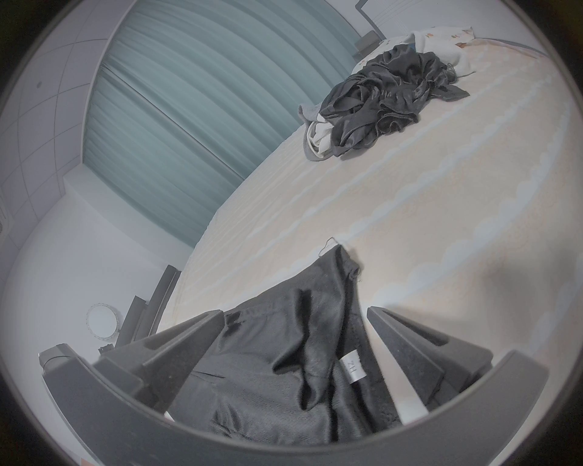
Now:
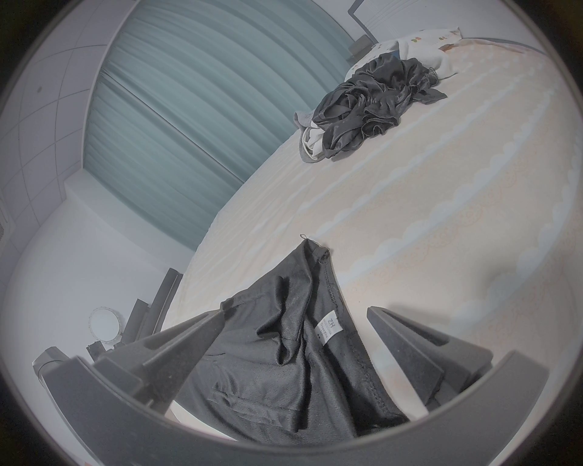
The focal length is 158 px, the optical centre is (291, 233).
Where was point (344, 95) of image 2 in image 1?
[356, 86]
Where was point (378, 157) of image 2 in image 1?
[397, 157]
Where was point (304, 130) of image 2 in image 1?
[310, 124]
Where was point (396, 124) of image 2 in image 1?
[416, 121]
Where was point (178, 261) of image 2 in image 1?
[176, 259]
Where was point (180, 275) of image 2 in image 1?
[178, 273]
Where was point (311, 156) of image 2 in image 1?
[317, 153]
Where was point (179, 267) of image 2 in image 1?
[177, 264]
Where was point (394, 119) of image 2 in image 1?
[414, 115]
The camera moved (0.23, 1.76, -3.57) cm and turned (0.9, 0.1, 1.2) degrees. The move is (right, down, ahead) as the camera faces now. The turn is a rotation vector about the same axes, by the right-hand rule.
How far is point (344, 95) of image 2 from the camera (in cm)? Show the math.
In image 1: (356, 86)
Lens distortion: too large to triangulate
Estimated depth ≈ 24.4 cm
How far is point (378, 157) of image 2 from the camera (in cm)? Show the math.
In image 1: (397, 157)
Lens distortion: too large to triangulate
Estimated depth ≈ 19.9 cm
